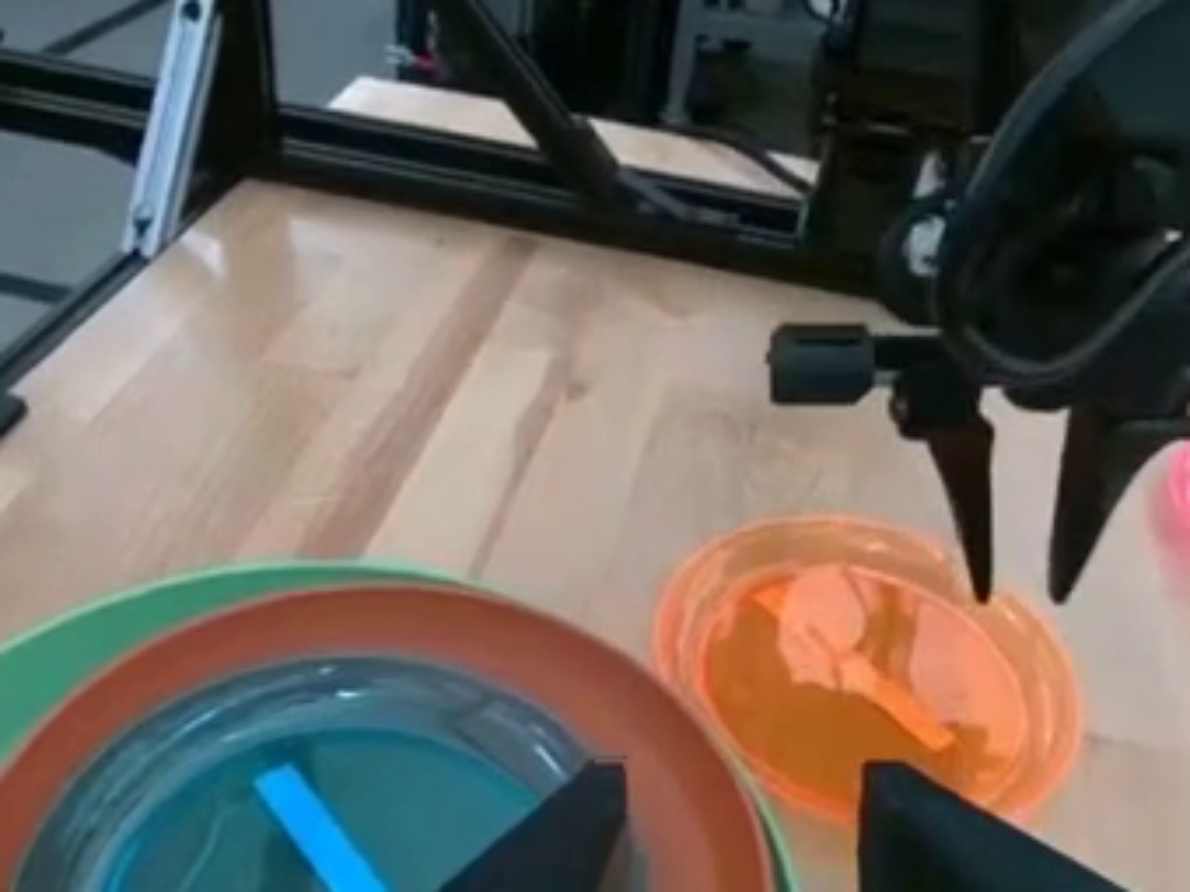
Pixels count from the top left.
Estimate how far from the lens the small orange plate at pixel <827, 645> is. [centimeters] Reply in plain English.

From the lens, the small orange plate at pixel <827, 645> is about 43.4 cm away.

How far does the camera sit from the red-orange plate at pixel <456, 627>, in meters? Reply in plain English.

The range from the camera to the red-orange plate at pixel <456, 627> is 0.344 m.

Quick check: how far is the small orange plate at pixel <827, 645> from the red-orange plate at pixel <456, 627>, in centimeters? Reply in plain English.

The estimated distance from the red-orange plate at pixel <456, 627> to the small orange plate at pixel <827, 645> is 15.7 cm.

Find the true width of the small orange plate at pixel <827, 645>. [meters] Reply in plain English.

The real width of the small orange plate at pixel <827, 645> is roughly 0.159 m.

